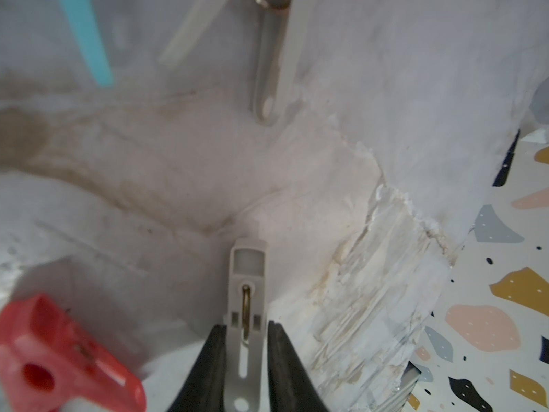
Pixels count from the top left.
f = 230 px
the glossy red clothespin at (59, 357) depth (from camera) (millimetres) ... 52
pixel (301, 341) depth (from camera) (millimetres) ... 137
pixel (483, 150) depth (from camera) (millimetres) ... 166
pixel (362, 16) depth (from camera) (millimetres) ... 76
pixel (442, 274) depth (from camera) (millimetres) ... 225
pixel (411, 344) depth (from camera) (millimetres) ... 269
